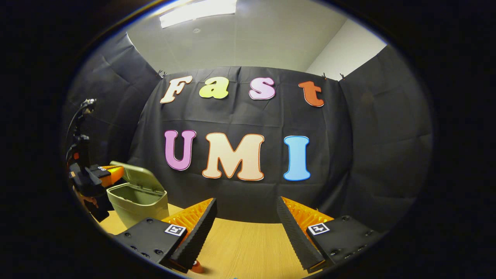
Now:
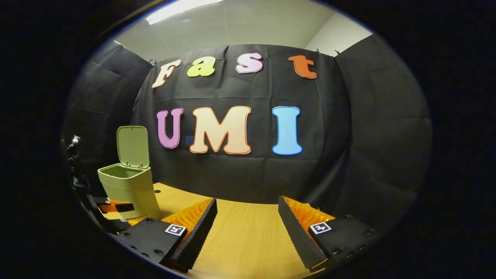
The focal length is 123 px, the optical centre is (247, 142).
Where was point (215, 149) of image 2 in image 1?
[229, 175]
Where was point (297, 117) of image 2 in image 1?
[306, 146]
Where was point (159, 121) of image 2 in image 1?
[167, 140]
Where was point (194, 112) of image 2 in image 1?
[207, 137]
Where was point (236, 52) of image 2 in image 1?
[249, 75]
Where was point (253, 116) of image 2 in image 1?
[266, 145]
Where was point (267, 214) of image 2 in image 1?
[278, 234]
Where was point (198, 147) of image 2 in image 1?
[211, 173]
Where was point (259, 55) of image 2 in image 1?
[272, 81]
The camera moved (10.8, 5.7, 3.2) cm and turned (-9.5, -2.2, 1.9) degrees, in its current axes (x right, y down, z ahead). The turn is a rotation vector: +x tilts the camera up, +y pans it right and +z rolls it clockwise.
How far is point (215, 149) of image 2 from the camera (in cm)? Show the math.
Match in image 1: (229, 175)
Lens distortion: too large to triangulate
Depth ≈ 69.4 cm
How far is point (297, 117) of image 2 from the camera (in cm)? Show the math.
Match in image 1: (306, 146)
Lens distortion: too large to triangulate
Depth ≈ 65.4 cm
